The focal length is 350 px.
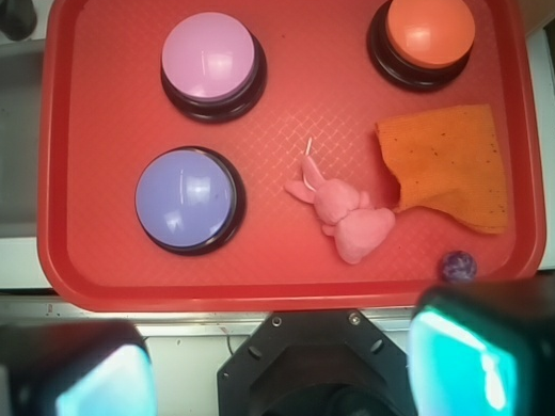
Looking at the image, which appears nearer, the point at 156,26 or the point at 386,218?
the point at 386,218

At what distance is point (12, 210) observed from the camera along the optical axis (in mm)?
291

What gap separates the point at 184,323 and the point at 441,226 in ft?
0.73

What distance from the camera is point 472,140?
0.28 m

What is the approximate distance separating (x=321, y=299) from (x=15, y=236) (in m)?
0.26

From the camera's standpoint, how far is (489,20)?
30.0cm

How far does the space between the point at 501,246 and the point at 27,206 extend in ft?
1.31

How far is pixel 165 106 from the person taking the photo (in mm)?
294

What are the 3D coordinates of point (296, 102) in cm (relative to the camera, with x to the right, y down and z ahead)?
(1.5, -8.7, 29.2)

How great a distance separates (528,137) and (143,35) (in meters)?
0.34

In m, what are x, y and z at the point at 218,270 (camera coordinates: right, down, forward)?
(-0.047, 0.050, 0.281)

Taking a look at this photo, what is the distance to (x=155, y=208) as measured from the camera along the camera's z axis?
252 millimetres

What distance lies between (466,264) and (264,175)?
0.575 ft

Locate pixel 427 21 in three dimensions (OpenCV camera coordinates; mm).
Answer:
(115, -144, 263)

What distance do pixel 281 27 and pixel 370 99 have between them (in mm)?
99

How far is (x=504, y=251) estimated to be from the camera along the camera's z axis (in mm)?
282

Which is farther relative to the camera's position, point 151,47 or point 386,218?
point 151,47

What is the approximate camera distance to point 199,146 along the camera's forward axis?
0.932 feet

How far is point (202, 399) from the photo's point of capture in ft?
0.90

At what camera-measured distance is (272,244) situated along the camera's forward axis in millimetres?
282
